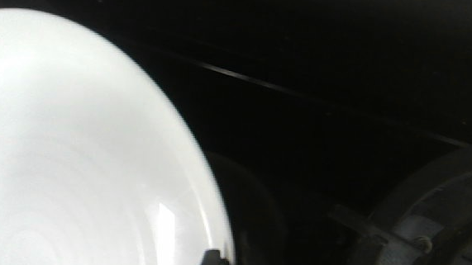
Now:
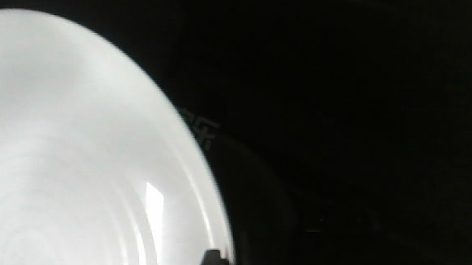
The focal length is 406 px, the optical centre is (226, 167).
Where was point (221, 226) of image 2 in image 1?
moved
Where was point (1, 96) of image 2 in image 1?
out of view
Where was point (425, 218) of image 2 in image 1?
out of view
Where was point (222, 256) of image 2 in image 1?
on the gripper
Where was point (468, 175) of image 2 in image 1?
out of view
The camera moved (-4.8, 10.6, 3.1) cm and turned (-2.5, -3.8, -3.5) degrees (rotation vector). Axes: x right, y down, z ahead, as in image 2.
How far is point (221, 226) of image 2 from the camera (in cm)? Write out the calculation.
Same point in image 1: it moved, so can't triangulate
Estimated depth ≈ 13.1 cm
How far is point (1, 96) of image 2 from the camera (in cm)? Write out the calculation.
Same point in image 1: out of view, so can't triangulate
Estimated depth ≈ 16.0 cm
